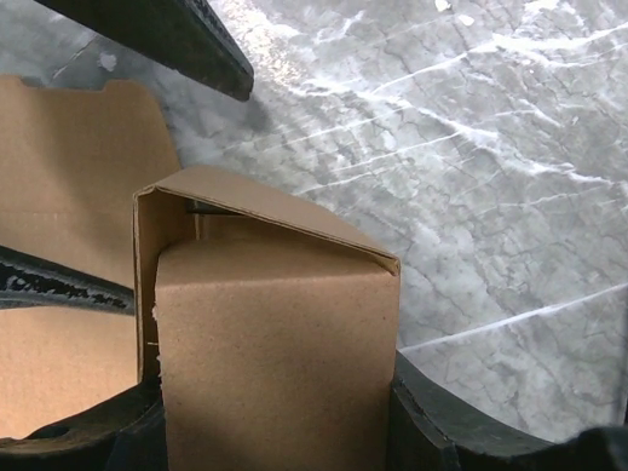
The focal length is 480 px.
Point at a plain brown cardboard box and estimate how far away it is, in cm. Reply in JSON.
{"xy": [269, 305], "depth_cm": 9.4}
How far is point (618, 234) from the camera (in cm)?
19.1
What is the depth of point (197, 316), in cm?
9.1
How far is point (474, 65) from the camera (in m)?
0.17
